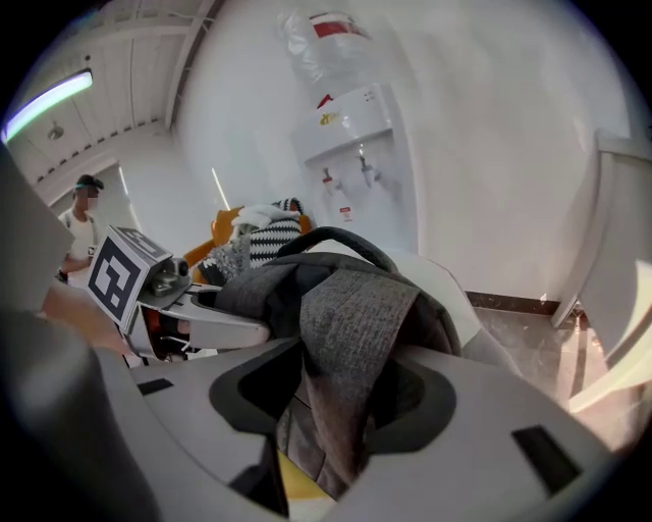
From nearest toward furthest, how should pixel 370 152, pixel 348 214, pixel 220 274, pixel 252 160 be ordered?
pixel 370 152, pixel 348 214, pixel 220 274, pixel 252 160

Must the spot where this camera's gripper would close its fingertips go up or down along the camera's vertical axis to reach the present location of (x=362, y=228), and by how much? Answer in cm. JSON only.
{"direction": "up", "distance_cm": 14.6}

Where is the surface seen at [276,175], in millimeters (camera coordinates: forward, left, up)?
(846, 328, 539)

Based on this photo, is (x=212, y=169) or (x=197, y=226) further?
(x=197, y=226)

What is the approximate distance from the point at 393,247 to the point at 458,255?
38.1 centimetres

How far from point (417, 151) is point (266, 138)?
2.706 ft

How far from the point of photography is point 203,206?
75.01 inches

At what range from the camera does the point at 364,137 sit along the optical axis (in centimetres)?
25.4

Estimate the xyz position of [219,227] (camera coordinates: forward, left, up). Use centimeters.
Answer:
(128.8, 107.2, 34.1)

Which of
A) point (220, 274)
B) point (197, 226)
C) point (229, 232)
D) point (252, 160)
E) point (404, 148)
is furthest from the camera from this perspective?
point (197, 226)

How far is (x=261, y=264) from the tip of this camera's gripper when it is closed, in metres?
0.59

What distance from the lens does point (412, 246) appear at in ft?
1.09

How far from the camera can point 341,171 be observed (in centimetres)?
32.9

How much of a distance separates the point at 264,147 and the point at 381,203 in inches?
34.99

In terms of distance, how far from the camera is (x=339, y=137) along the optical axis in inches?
10.88

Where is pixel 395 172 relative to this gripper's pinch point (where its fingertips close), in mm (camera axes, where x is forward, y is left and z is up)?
(165, -142, 237)

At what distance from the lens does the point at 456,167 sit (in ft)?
1.21

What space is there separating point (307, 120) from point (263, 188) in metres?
0.83

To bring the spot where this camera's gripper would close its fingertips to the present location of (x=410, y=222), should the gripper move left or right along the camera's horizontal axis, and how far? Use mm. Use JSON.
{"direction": "right", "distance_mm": 186}

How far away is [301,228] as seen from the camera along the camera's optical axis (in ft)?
2.66

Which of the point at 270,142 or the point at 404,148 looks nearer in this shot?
the point at 404,148

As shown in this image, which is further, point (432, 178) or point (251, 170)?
point (251, 170)

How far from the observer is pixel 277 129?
25.86 inches

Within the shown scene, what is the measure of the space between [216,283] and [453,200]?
919 mm

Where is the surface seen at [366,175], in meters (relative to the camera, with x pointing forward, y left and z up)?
(0.304, -0.080, 0.190)

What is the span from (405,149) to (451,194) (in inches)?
13.36

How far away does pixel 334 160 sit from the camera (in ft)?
1.04
